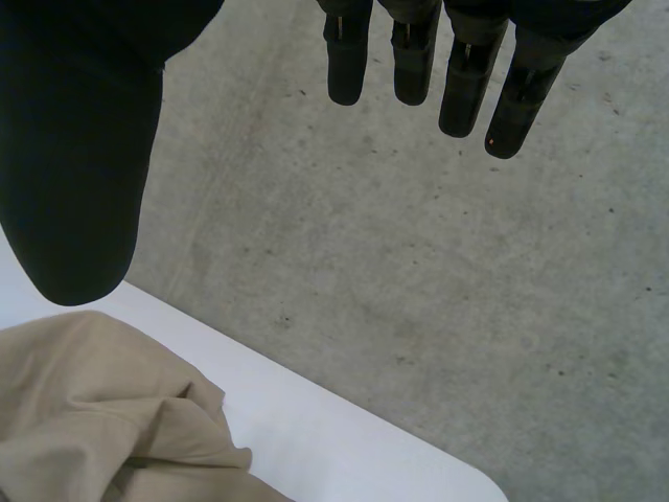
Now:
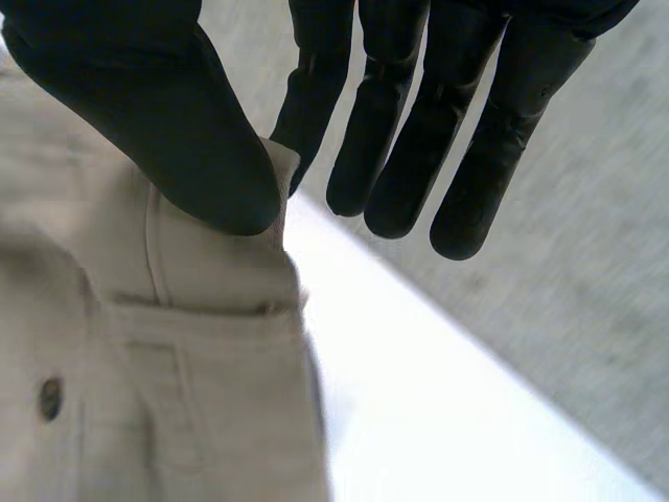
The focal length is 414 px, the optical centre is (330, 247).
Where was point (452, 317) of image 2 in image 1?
[272, 355]
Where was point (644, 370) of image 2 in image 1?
[424, 361]
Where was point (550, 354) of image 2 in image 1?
[356, 366]
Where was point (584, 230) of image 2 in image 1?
[358, 259]
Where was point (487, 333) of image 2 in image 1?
[304, 361]
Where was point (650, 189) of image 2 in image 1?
[395, 218]
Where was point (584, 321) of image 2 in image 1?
[375, 333]
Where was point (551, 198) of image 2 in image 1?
[327, 236]
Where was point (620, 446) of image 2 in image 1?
[422, 426]
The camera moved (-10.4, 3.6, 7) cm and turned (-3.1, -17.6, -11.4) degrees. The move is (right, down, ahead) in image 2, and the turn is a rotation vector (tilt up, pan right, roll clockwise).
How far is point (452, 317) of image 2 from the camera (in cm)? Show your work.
Same point in image 1: (272, 355)
Lens distortion: small
With the camera's turn undone = (272, 355) rotated by (3.1, 17.6, 11.4) degrees = (381, 330)
Shift in x = 381 - 452 = -71 px
Pixels from centre = 381 - 330 = 51 px
Depth = (focal length * move right - pixels from centre * move ahead) / shift = (414 * (-10.4) - 51 * 7) / (-71) = (-4305.6 - 357) / (-71) = -4662.6 / (-71) = 65.7 cm
